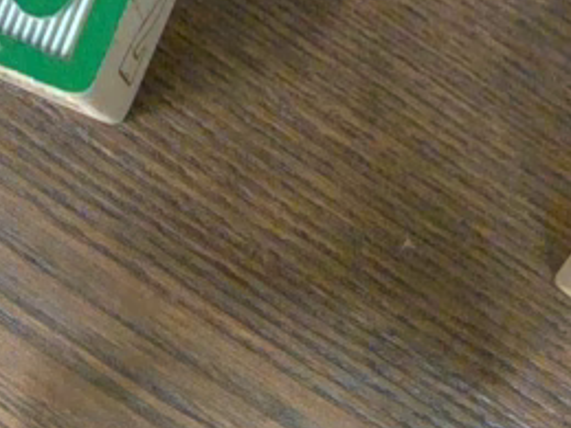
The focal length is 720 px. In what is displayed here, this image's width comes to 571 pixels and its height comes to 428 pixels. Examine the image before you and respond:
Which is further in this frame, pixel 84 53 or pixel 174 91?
pixel 174 91

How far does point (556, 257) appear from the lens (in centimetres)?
12.1

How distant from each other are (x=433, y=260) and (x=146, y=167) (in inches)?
1.91

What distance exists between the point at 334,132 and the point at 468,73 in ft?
0.07

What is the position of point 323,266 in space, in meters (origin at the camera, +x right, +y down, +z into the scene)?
(0.006, 0.009, 0.118)

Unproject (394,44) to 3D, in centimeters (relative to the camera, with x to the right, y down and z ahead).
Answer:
(1.6, -2.6, 11.9)

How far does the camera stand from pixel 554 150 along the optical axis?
121 millimetres

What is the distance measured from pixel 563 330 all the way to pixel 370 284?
0.102 feet

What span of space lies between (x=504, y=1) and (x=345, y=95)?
0.03 metres

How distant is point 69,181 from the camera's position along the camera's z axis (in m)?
0.12

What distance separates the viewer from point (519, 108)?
0.12 meters

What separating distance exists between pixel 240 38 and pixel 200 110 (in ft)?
0.04

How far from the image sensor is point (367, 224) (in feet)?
0.39

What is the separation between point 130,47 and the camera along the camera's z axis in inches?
3.77

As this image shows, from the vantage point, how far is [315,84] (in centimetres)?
11.8

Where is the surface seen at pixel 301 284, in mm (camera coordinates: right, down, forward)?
(2, 11, 118)

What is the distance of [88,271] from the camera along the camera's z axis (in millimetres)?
115

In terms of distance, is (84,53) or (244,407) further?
(244,407)

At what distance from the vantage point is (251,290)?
11.7cm
